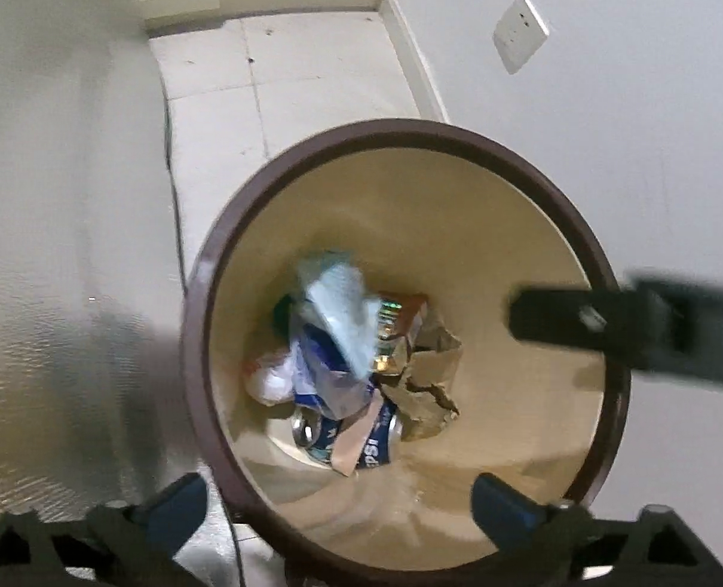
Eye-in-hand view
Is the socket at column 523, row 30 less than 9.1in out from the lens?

no

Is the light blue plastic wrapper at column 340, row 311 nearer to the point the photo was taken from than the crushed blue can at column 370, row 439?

yes

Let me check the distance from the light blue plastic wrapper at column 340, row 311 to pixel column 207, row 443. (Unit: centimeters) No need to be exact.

19

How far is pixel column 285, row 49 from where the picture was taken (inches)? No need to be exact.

33

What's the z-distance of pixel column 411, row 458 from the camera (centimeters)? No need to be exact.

40

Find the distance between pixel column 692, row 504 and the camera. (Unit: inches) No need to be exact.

15

